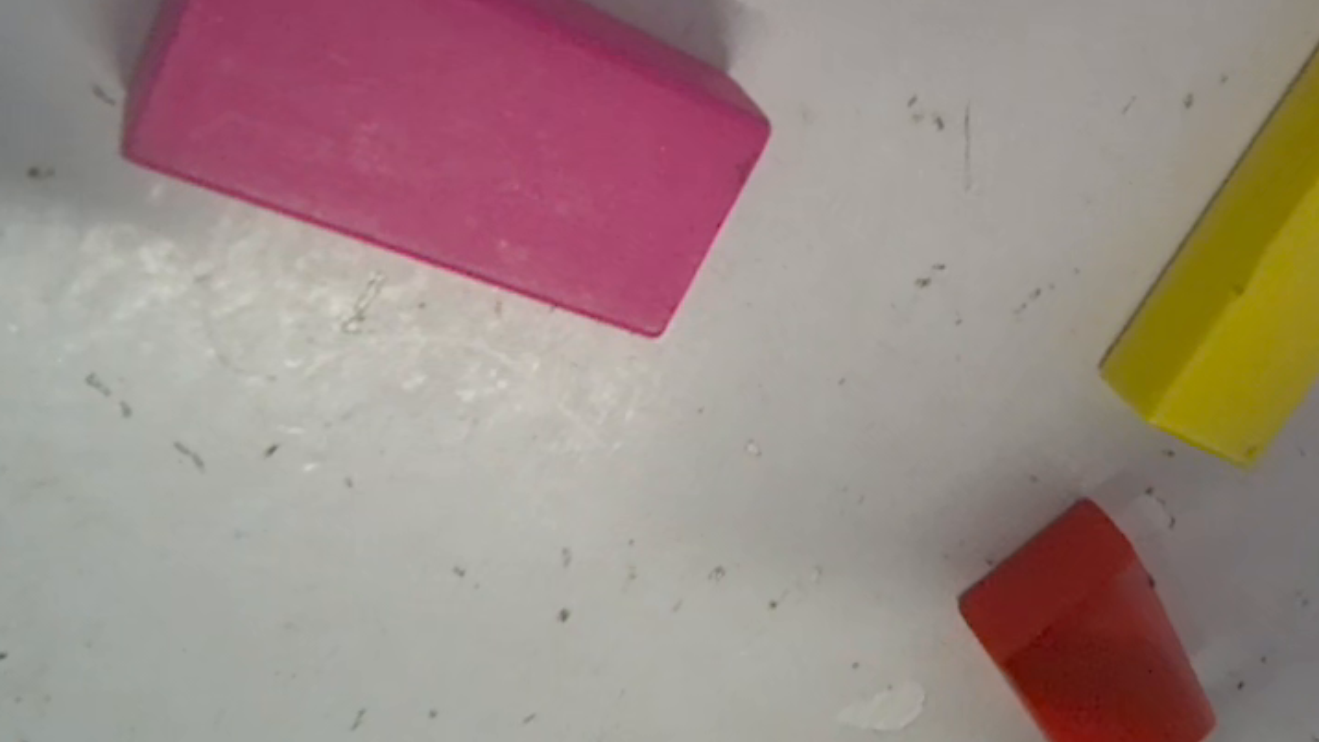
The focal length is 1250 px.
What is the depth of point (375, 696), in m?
0.174
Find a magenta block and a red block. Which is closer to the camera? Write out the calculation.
Magenta block: pixel (384, 85), depth ≈ 12.0 cm
Red block: pixel (1072, 622), depth ≈ 21.1 cm
Depths: 12.0 < 21.1
Answer: magenta block
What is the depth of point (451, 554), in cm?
16.8
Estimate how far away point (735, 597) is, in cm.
19.4
